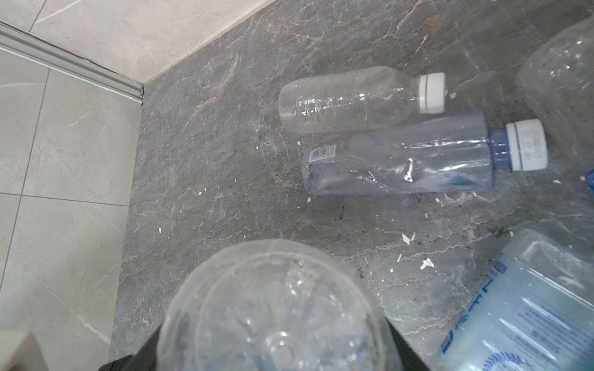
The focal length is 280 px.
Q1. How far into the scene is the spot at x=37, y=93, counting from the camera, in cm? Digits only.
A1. 55.0

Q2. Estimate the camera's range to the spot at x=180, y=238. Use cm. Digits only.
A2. 47.7

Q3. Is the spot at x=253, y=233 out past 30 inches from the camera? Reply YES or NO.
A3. NO

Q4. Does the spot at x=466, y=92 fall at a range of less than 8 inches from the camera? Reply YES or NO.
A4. NO

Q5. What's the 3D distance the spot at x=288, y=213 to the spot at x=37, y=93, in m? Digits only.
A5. 0.614

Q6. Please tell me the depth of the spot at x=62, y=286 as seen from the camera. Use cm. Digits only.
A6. 57.4

